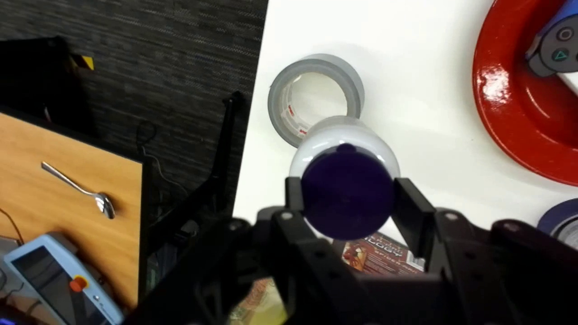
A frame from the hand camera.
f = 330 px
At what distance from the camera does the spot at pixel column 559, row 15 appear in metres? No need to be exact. 0.28 metres.
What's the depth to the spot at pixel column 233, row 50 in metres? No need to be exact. 1.19 metres.
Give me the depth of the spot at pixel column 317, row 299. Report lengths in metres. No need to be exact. 0.08 metres.
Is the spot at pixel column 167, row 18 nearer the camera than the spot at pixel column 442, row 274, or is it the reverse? The spot at pixel column 442, row 274.
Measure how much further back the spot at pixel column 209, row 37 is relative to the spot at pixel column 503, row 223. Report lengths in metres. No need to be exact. 1.08 metres.
